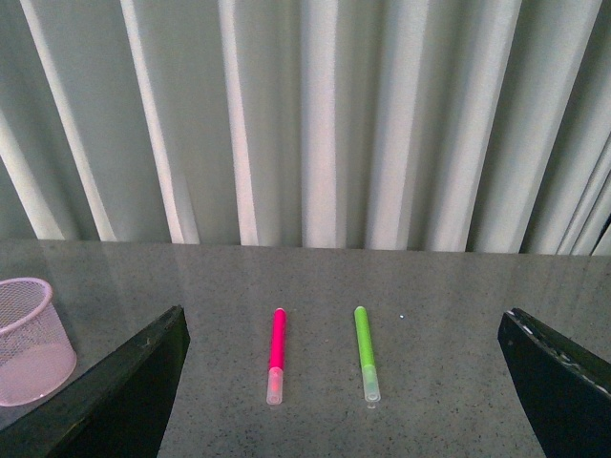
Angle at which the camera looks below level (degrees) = 27
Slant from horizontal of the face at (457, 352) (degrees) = 0
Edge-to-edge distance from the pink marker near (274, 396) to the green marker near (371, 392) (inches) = 3
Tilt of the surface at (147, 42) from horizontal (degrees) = 87
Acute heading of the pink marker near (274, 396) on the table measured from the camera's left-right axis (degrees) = 89
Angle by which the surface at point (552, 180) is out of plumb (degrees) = 6
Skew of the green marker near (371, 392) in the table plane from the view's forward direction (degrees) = 1
